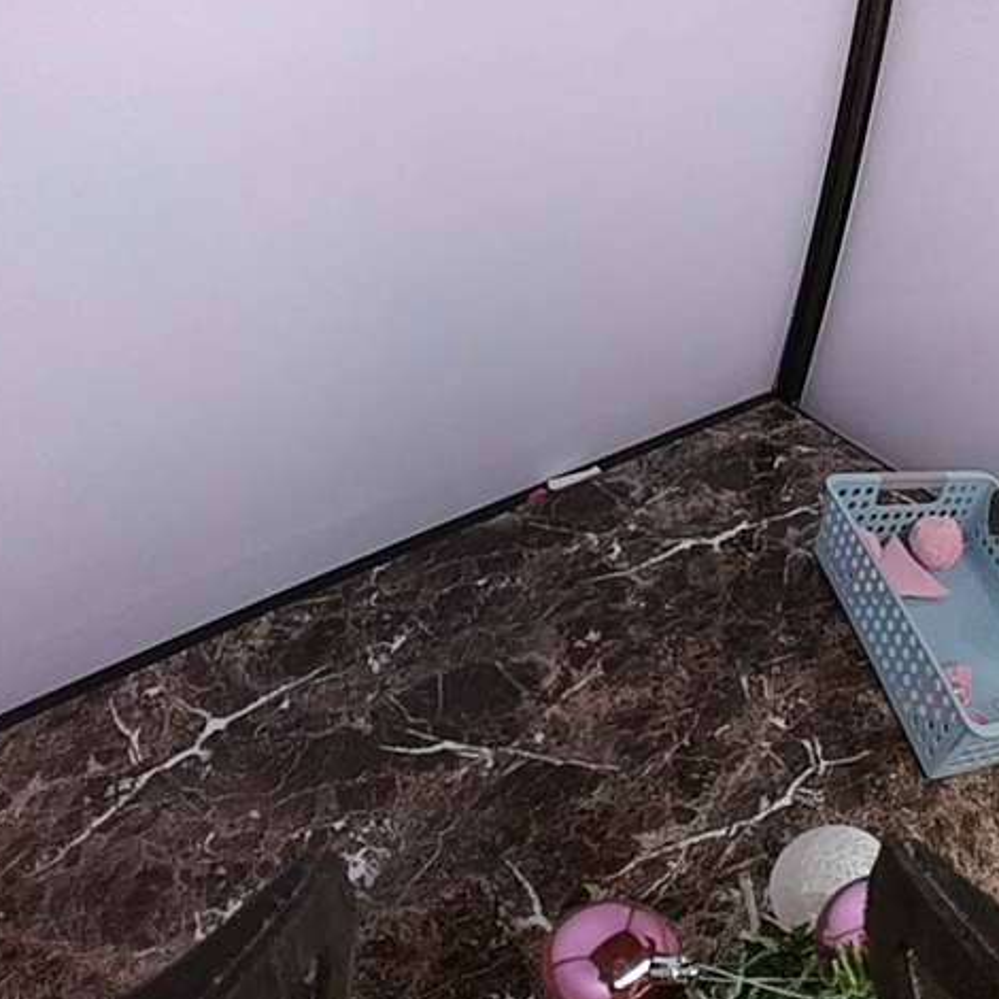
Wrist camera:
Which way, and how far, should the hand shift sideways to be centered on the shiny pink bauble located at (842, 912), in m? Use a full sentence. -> Seen from the wrist camera, the shiny pink bauble located at (842, 912) is offset from the fingertips by 0.069 meters right.
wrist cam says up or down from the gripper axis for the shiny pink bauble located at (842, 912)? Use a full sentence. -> From the wrist cam's viewpoint, getting the tool on the shiny pink bauble located at (842, 912) means going down.
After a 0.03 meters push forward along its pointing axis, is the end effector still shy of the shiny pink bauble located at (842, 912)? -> Yes
